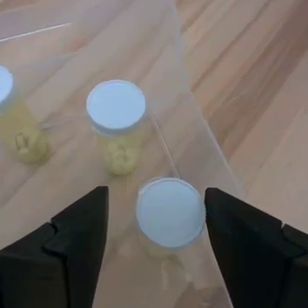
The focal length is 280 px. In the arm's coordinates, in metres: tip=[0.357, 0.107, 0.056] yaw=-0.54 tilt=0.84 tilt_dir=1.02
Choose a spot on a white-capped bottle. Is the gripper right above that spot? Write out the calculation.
White-capped bottle: at (169, 211)
Spot straight below the gripper: (160, 205)
Gap right in the image ~ 0.004 m
Gap up in the image ~ -0.002 m
Image right, in the arm's axes = (cos(yaw), sin(yaw)) = (cos(-0.54), sin(-0.54)) = (0.858, -0.514)
Image up, in the arm's axes = (-sin(yaw), cos(yaw)) = (0.514, 0.858)
Move = gap right * image right + gap up * image up = 0.004 * (0.858, -0.514) + (-0.002) * (0.514, 0.858) = (0.002, -0.004) m
Goal = tip + move = (0.357, 0.107) + (0.002, -0.004) = (0.359, 0.103) m
Distance to move = sqrt(0.002**2 + (-0.004)**2) = 0.004 m
Lined up (within 0.02 m)? 0.004 < 0.02, so yes
